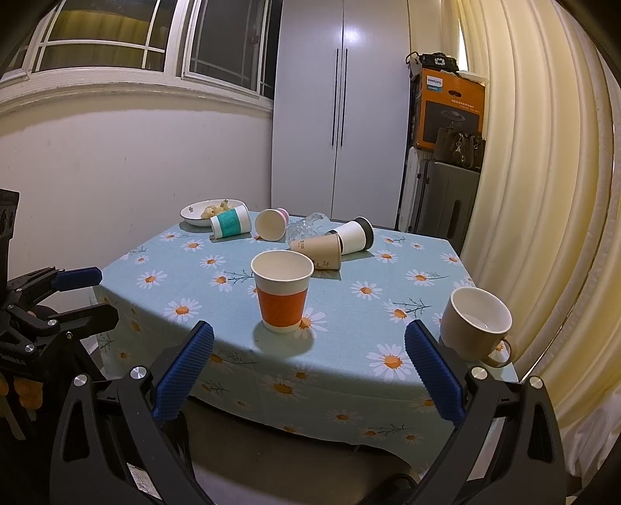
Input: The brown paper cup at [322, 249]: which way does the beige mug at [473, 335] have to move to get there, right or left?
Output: left
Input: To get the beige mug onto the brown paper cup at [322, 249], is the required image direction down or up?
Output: up
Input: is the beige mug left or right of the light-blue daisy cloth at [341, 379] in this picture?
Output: right
